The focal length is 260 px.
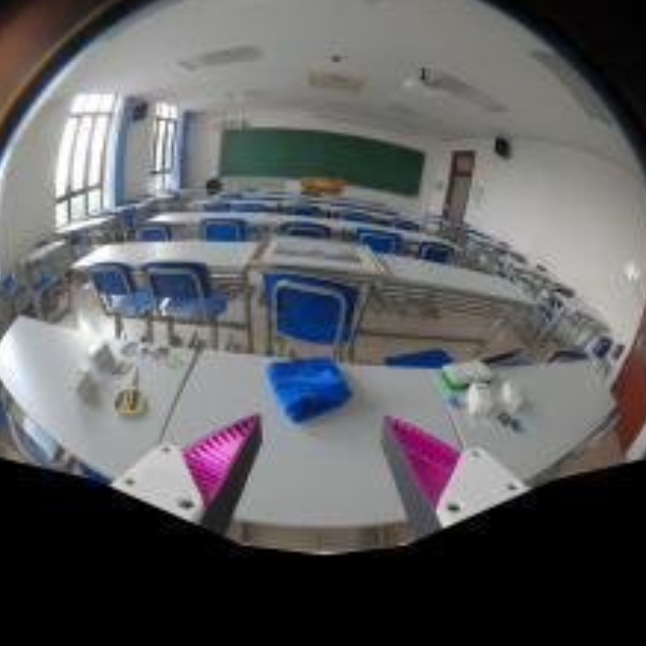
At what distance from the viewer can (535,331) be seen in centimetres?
251.0

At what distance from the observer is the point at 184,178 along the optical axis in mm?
5684

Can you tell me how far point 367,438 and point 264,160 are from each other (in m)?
7.04

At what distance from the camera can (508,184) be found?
137.98 inches

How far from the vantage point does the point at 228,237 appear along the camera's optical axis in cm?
197.2

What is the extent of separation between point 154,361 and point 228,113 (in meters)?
7.45

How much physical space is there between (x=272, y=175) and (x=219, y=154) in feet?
5.51

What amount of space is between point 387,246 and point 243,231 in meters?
1.20

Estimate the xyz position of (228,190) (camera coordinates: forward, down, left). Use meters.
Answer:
(5.972, -3.572, 2.553)

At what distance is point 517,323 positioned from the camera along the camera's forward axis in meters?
2.84

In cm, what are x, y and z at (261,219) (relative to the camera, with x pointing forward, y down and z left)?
(204.9, -88.4, 53.2)

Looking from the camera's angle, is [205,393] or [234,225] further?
[234,225]

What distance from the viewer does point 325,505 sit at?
1.100 ft

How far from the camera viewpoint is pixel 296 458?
1.337 feet

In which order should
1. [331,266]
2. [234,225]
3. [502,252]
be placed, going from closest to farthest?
[331,266] → [234,225] → [502,252]

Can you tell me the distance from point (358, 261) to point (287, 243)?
417 millimetres

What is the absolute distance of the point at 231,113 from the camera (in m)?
4.81

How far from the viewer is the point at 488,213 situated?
4335 millimetres

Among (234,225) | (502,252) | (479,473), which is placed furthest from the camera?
(502,252)

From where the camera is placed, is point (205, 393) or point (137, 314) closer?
point (205, 393)

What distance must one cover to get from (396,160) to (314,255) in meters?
6.33

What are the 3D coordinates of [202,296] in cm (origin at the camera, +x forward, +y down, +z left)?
(113.6, -12.6, 57.7)
